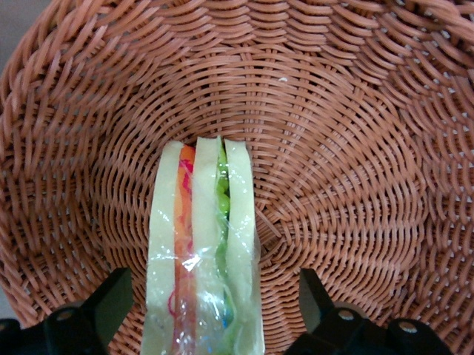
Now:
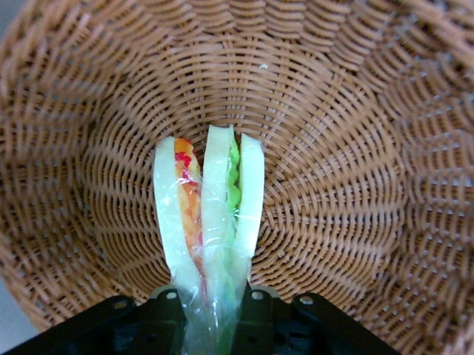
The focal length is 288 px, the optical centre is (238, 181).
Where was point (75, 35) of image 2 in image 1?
[90, 47]
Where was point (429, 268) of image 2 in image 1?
[452, 286]
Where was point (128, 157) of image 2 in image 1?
[140, 170]
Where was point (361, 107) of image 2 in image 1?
[383, 122]
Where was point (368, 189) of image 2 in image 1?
[388, 205]
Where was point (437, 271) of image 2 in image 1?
[459, 290]
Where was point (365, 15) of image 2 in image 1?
[393, 30]
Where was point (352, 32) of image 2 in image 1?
[377, 47]
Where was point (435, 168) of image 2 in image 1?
[460, 185]
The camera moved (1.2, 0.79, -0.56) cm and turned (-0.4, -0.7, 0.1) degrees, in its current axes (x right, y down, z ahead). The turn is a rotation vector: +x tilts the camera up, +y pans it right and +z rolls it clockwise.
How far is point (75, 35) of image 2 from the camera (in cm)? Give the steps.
Match in image 1: (90, 47)
Lens distortion: small
Without the rotation = (90, 47) rotated by (0.4, 0.7, -0.1) degrees = (94, 46)
Shift in x = 94 - 75 = 19 px
Pixels from centre = 94 - 238 = -144 px
Depth = (focal length * move right - pixels from centre * move ahead) / shift = (288 * 1.2 - (-144) * (-0.56)) / 19 = (345.6 - 80.64) / 19 = 264.96 / 19 = 13.9 cm
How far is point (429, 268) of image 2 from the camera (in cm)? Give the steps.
Match in image 1: (452, 286)
Lens distortion: small
Without the rotation = (452, 286) rotated by (0.4, 0.7, -0.1) degrees = (457, 284)
Shift in x = 457 - 429 = 28 px
Pixels from centre = 457 - 238 = 219 px
Depth = (focal length * move right - pixels from centre * move ahead) / shift = (288 * 1.2 - 219 * (-0.56)) / 28 = (345.6 - (-122.64)) / 28 = 468.24 / 28 = 16.7 cm
